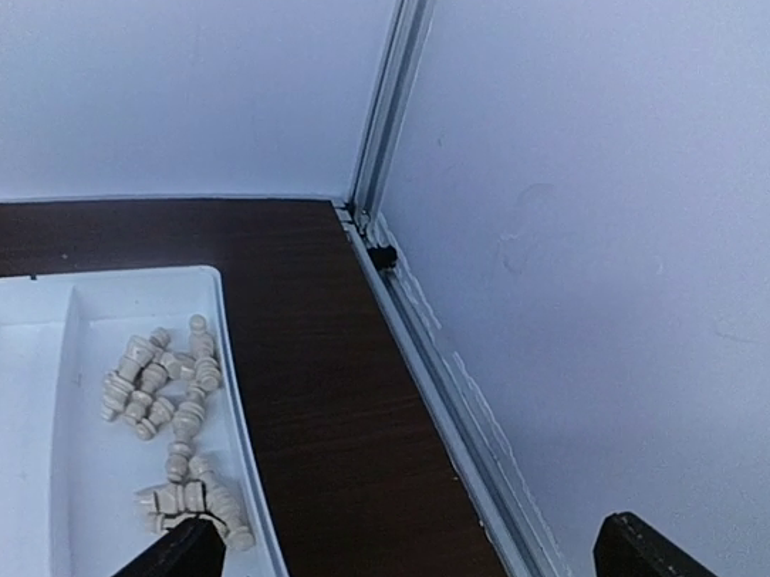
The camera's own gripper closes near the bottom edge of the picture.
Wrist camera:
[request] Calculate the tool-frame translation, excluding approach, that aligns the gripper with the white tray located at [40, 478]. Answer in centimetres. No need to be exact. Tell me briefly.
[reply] Move 20 cm to the left and 9 cm down.
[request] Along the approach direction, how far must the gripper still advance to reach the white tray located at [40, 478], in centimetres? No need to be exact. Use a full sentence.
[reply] For the fingertips to be even with the white tray located at [40, 478], the arm must advance 8 cm.
